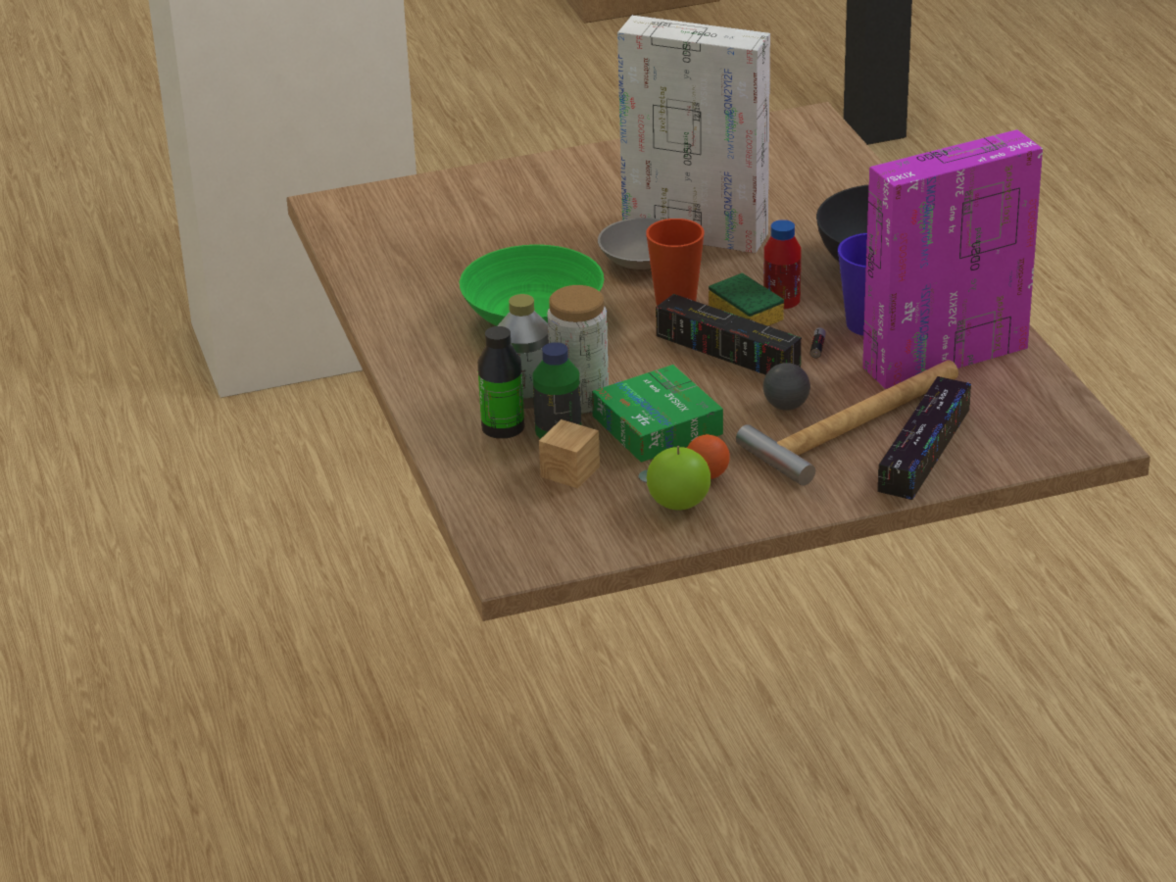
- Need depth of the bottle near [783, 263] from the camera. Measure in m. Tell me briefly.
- 3.30 m, roughly.
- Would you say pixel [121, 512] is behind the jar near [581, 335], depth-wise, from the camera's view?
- Yes
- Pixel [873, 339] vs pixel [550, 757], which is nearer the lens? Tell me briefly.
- Pixel [873, 339].
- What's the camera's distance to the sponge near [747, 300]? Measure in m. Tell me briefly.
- Roughly 3.30 m.
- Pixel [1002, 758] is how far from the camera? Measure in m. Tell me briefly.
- Looks like 3.92 m.
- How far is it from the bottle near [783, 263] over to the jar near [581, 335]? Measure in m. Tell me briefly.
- Straight line: 0.35 m.
